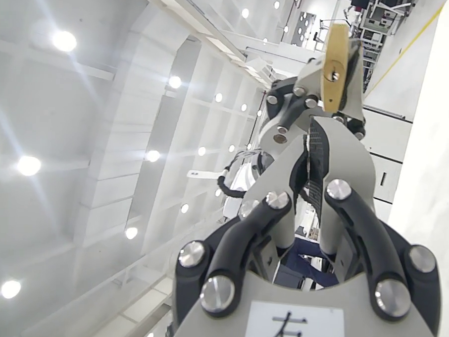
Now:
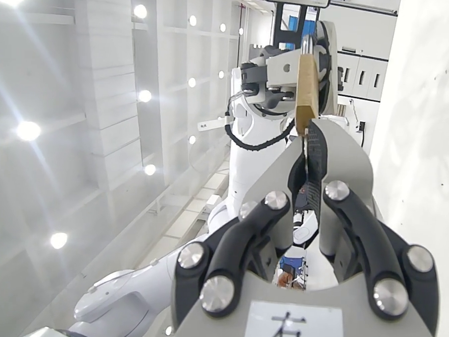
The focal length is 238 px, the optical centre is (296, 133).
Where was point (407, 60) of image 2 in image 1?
[428, 170]
